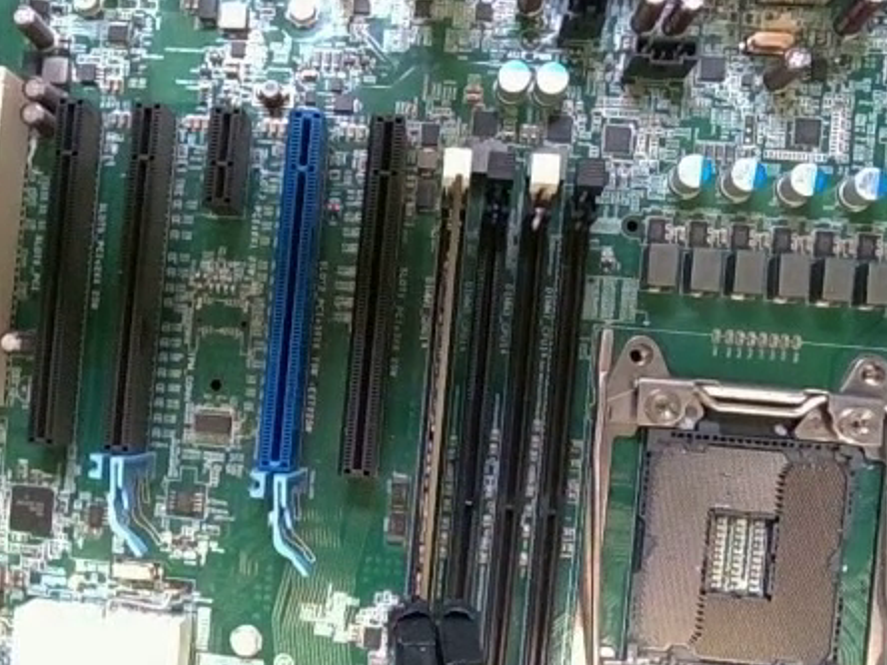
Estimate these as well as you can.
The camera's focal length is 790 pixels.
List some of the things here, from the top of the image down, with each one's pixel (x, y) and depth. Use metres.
1. cylindrical capacitor: [26, 20]; 0.197 m
2. cylindrical capacitor: [796, 62]; 0.182 m
3. cylindrical capacitor: [514, 82]; 0.191 m
4. black expansion slot: [228, 136]; 0.197 m
5. black expansion slot: [150, 168]; 0.197 m
6. cylindrical capacitor: [690, 174]; 0.187 m
7. cylindrical capacitor: [742, 178]; 0.186 m
8. cylindrical capacitor: [802, 182]; 0.185 m
9. black expansion slot: [382, 212]; 0.194 m
10. black expansion slot: [70, 218]; 0.201 m
11. blue expansion slot: [278, 474]; 0.192 m

